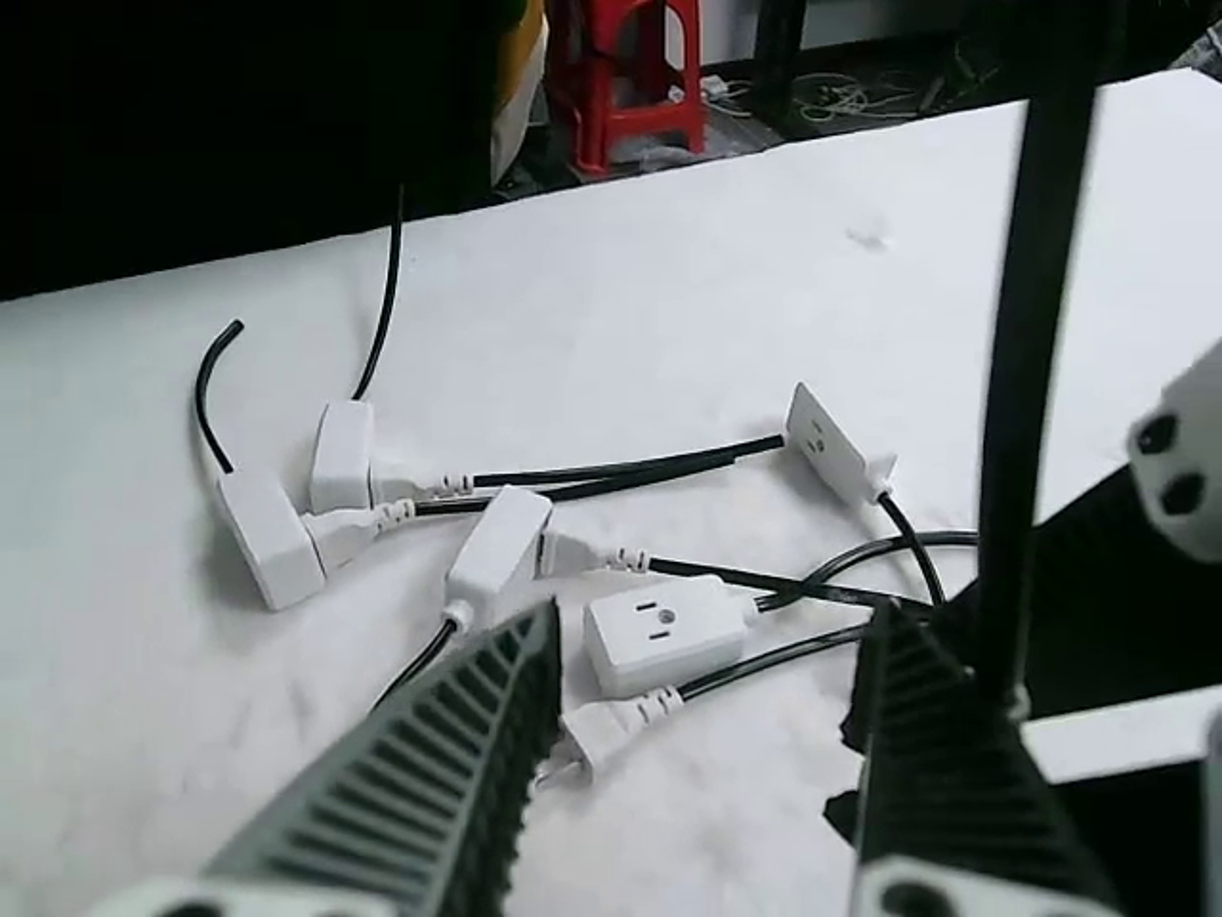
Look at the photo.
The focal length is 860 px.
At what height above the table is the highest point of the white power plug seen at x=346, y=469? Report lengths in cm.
3.0 cm
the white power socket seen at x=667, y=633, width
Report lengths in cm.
3.3 cm
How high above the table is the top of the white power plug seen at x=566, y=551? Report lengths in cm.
2.4 cm
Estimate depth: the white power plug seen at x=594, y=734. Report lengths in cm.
26.0 cm
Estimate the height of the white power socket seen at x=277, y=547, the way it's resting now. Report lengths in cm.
3.0 cm
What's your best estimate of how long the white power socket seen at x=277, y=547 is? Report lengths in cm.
5.3 cm
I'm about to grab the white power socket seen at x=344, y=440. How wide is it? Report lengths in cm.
2.0 cm
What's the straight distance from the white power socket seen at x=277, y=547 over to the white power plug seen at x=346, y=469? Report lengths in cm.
4.0 cm
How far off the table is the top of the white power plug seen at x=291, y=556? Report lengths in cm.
3.0 cm
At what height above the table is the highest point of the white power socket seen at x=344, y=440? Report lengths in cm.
3.0 cm
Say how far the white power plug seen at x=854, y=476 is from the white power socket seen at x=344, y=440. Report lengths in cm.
19.5 cm
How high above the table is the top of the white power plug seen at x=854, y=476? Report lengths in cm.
2.8 cm
